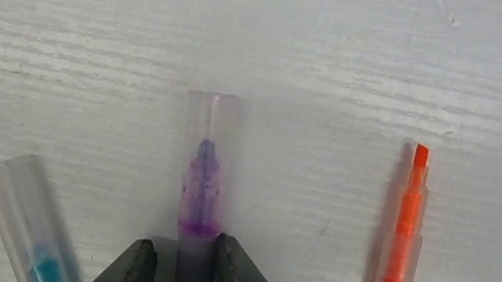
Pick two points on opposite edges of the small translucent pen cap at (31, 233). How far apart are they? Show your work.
Real span ≈ 1.6 cm
Opposite edges: (4, 243), (55, 225)
Span in pixels = √((55 - 4)² + (243 - 225)²) = 54 px
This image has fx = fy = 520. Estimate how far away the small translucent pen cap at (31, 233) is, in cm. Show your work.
Distance = focal length · real span / span in pixels = 520 · 1.6 / 54 = 15.4 cm
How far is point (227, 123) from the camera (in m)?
0.14
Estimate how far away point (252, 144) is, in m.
0.14
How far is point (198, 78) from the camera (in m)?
0.14
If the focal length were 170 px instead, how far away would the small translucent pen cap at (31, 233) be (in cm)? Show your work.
Distance = focal length · real span / span in pixels = 170 · 1.6 / 54 = 5.0 cm
